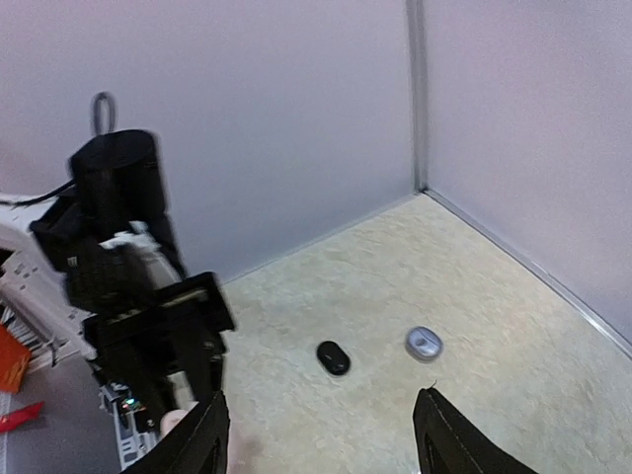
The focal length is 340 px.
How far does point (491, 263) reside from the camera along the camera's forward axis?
2.037 ft

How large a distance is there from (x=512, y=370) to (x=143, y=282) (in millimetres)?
528

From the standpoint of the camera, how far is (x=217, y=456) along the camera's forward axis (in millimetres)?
80

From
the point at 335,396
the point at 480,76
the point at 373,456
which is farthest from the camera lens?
the point at 480,76

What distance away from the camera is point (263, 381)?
51.3cm

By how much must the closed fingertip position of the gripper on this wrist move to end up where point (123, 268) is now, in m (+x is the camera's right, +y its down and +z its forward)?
(-0.083, -0.039, 0.033)

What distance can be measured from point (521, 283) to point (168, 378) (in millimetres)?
615

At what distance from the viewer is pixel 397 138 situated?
77.2 cm

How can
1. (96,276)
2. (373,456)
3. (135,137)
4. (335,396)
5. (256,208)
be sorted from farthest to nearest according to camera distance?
(256,208) > (335,396) > (373,456) > (135,137) > (96,276)

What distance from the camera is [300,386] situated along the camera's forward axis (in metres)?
0.498

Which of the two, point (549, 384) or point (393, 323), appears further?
point (393, 323)

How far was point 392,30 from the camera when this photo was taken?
608 millimetres

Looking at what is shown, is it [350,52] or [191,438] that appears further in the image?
[350,52]

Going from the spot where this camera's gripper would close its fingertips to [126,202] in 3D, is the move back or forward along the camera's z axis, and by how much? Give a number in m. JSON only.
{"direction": "forward", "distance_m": 0.113}

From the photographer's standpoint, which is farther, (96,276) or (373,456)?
(373,456)

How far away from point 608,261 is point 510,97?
341 mm

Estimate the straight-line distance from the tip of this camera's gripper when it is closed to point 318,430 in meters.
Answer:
0.415

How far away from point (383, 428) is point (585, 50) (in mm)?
628

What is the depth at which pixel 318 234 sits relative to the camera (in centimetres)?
81.4

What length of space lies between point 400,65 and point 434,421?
741mm

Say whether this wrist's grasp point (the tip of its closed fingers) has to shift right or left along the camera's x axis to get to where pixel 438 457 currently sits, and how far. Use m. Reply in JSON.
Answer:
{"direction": "right", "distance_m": 0.032}

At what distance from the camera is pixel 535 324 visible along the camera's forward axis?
493 millimetres

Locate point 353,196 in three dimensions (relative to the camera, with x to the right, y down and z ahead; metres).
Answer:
(0.086, -0.096, 0.805)

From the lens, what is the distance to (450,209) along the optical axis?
30.44 inches

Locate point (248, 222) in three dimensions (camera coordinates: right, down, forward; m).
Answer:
(-0.147, -0.028, 0.709)

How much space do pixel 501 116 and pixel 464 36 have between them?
0.170 metres

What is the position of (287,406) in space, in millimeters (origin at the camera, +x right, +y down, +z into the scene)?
(-46, 263, 474)
